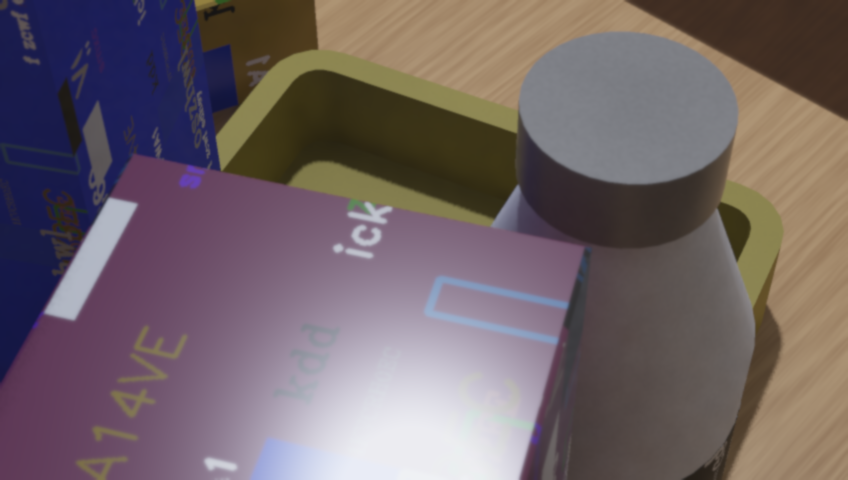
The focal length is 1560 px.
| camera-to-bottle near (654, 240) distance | 21 cm |
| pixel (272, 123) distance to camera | 40 cm |
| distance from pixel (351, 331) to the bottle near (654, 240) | 5 cm |
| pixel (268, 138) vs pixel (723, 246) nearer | Pixel (723, 246) |
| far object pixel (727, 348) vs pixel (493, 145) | Pixel (493, 145) |
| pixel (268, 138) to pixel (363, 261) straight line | 21 cm |
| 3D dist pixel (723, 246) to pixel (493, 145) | 17 cm |
